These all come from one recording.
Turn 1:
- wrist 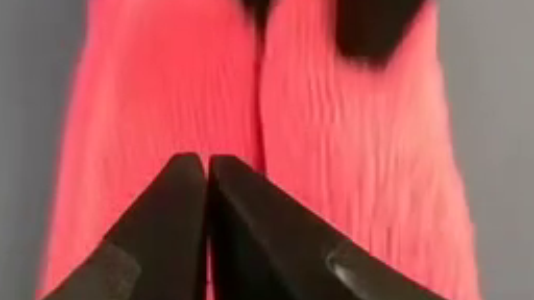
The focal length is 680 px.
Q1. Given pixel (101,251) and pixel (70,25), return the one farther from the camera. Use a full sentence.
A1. Of pixel (101,251) and pixel (70,25), the one sitting further away is pixel (70,25).

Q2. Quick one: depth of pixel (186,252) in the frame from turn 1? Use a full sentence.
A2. Looking through the camera, pixel (186,252) in the frame from turn 1 is about 73 millimetres away.

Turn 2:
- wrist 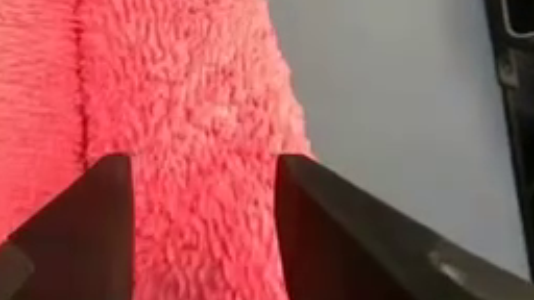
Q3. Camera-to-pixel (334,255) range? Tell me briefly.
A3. Looking through the camera, pixel (334,255) is about 85 millimetres away.

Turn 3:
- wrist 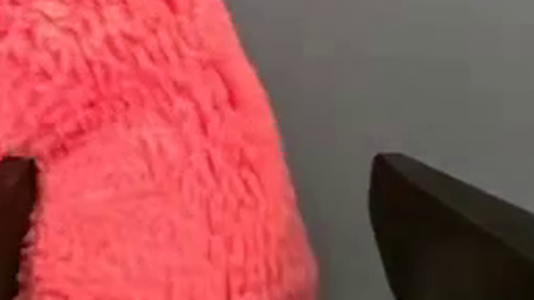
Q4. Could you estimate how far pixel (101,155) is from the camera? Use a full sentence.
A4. The estimated depth of pixel (101,155) from the camera is 97 millimetres.

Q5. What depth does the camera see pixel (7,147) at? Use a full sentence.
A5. From where the picture was taken, pixel (7,147) is about 101 millimetres away.

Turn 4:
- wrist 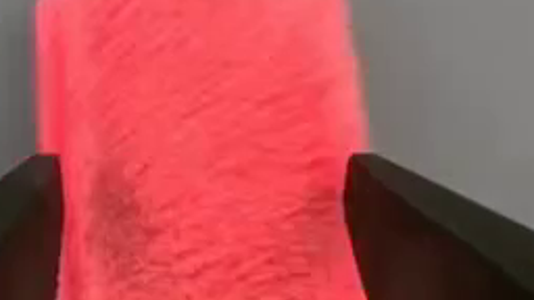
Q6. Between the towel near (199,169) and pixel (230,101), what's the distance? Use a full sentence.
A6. The segment joining the towel near (199,169) and pixel (230,101) has a length of 13 millimetres.

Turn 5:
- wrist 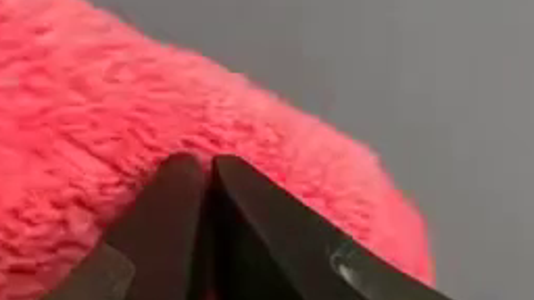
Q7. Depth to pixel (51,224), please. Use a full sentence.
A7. In this image, the depth of pixel (51,224) is roughly 91 millimetres.

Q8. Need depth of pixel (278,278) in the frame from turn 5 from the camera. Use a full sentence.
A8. In camera coordinates, pixel (278,278) in the frame from turn 5 has a depth of 72 millimetres.

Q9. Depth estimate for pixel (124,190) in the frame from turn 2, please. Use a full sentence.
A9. In camera coordinates, pixel (124,190) in the frame from turn 2 has a depth of 92 millimetres.

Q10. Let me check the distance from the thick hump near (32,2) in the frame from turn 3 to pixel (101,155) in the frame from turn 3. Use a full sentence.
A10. Measured in 3D, the distance from the thick hump near (32,2) in the frame from turn 3 to pixel (101,155) in the frame from turn 3 is 25 millimetres.

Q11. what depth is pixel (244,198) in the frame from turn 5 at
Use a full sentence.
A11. The depth of pixel (244,198) in the frame from turn 5 is 88 millimetres.

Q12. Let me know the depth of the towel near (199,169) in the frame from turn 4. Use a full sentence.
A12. The camera is separated from the towel near (199,169) in the frame from turn 4 by 117 millimetres.

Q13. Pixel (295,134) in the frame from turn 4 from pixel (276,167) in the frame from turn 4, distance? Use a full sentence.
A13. The direct distance between pixel (295,134) in the frame from turn 4 and pixel (276,167) in the frame from turn 4 works out to 7 millimetres.

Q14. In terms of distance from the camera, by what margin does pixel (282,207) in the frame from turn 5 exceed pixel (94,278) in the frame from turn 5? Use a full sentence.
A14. Seen from the camera, pixel (282,207) in the frame from turn 5 lies further off than pixel (94,278) in the frame from turn 5 by about 21 millimetres.

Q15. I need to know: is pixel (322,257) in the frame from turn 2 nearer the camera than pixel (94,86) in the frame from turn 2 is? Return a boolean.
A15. True

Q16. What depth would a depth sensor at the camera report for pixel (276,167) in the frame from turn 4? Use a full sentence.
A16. Measured from the camera, pixel (276,167) in the frame from turn 4 is 121 millimetres away.

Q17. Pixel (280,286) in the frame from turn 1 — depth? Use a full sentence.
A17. Pixel (280,286) in the frame from turn 1 lies at roughly 70 millimetres from the camera.

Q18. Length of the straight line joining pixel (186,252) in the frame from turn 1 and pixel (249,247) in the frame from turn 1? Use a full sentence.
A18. The distance separating pixel (186,252) in the frame from turn 1 and pixel (249,247) in the frame from turn 1 is roughly 9 millimetres.

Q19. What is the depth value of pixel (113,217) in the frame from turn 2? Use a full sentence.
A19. Looking through the camera, pixel (113,217) in the frame from turn 2 is about 84 millimetres away.

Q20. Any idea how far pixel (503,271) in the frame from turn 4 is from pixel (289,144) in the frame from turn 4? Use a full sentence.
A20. A straight line from pixel (503,271) in the frame from turn 4 to pixel (289,144) in the frame from turn 4 would be 52 millimetres long.

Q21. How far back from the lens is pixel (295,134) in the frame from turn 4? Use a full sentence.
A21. The range from the camera to pixel (295,134) in the frame from turn 4 is 122 millimetres.

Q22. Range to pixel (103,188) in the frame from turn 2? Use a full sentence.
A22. The camera sees pixel (103,188) in the frame from turn 2 at a depth of 91 millimetres.

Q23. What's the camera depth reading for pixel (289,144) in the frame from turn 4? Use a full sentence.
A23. Pixel (289,144) in the frame from turn 4 is at a depth of 121 millimetres.

